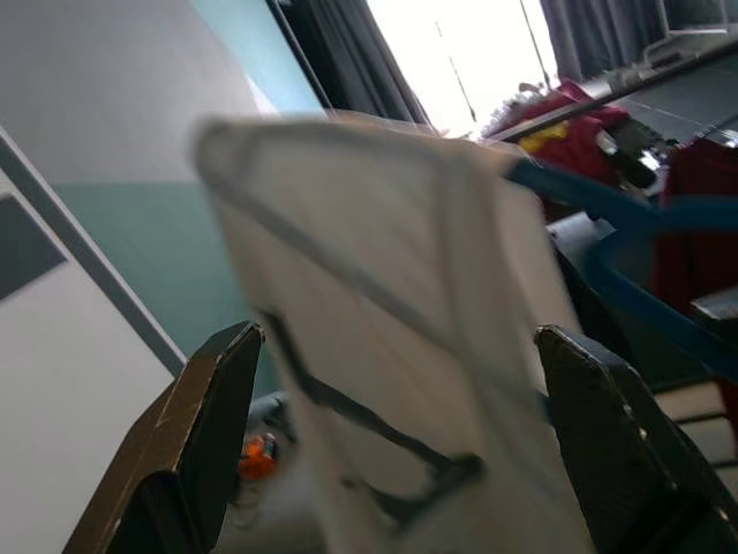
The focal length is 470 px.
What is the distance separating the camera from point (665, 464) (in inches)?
2.64

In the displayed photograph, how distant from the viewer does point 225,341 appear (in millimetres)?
97

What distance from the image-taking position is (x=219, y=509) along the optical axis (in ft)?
0.26

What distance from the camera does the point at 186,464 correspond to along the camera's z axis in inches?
2.68

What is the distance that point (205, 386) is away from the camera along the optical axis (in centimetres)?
7.9

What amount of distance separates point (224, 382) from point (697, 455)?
3.06 inches

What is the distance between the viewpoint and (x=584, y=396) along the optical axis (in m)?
0.09

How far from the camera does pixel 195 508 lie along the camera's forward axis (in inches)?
2.75

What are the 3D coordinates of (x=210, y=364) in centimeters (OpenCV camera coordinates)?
(-2.9, 1.6, 8.6)

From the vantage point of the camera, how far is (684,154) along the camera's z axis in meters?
0.79

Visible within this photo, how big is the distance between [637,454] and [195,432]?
0.07 meters

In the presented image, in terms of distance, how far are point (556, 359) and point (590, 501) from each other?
0.093 feet

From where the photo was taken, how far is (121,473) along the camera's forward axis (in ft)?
0.22

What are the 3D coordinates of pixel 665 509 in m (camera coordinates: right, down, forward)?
(0.043, 0.034, 0.067)

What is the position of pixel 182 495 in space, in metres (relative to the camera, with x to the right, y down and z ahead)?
(-0.027, 0.032, 0.067)
